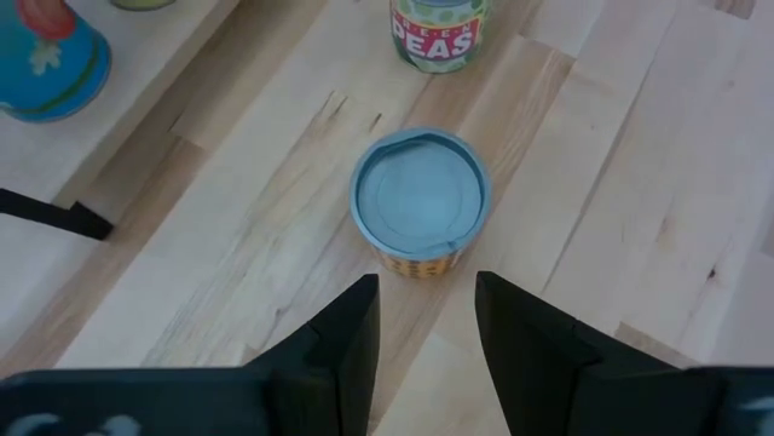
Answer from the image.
Vertical misalignment, gripper frame, to the blue-topped can seen at (55, 50): how much and which way? Round it.
up: 7cm
what sideways move puts the gripper in line with the black shelf leg? Round it.
left: 19cm
sideways offset the blue-topped can seen at (55, 50) vs gripper
Round it.
left: 18cm
Determine the axial distance between the fingertips and the black shelf leg. Round it.
about 11cm
Along the line the hand is pointing, how far ahead of the fingertips does the blue-topped can seen at (55, 50) lie? Round it.
about 11cm
